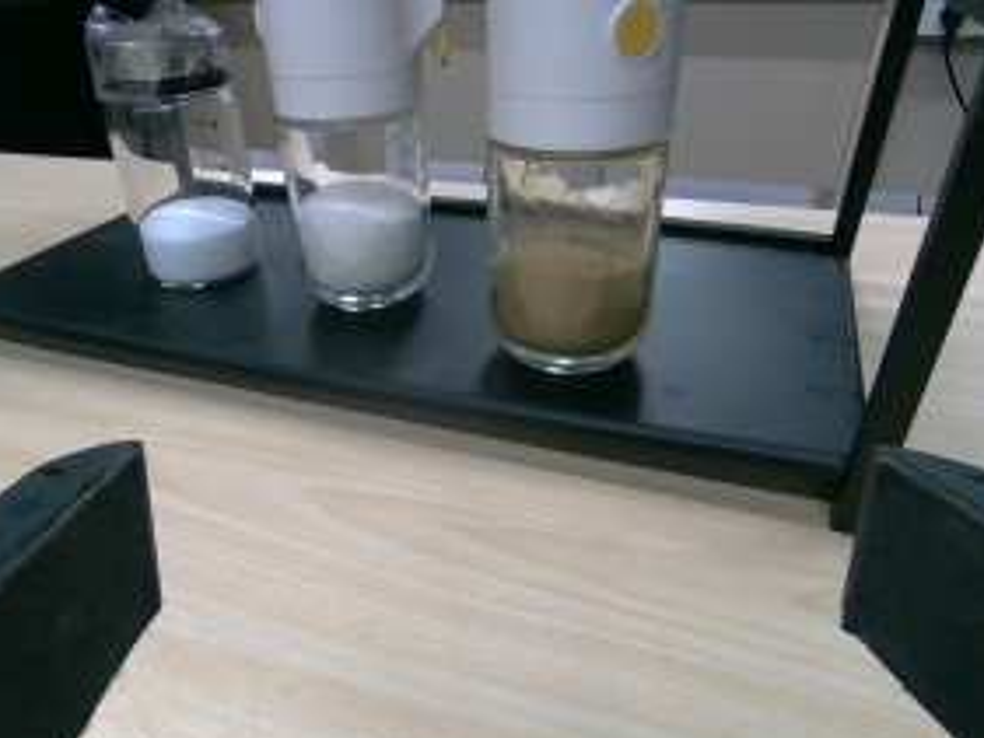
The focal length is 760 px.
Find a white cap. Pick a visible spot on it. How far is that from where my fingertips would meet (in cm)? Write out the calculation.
Where the fingertips would meet: pixel (486, 464), depth ≈ 11.2 cm
White cap: pixel (583, 54), depth ≈ 21.3 cm
Ahead = object depth - fingertip depth = 21.3 - 11.2 = 10.1 cm
Right of the fingertips ≈ 3.5 cm
Down from the fingertips ≈ -11.0 cm
Total distance = √(ahead² + right² + down²) = √(10.1² + 3.5² + (-11.0)²) = 15.3 cm
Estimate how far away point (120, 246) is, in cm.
41.3
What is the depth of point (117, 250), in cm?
40.9
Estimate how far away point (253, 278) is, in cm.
37.2
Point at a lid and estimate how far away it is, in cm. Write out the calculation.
Position in the image: (155, 57)
Opposite edges: (90, 54), (226, 46)
Size in pixels = √((226 - 90)² + (54 - 46)²) = 136 px
True size ≈ 5.5 cm
Distance = focal length × true size / size in pixels = 760 × 5.5 / 136 = 30.7 cm
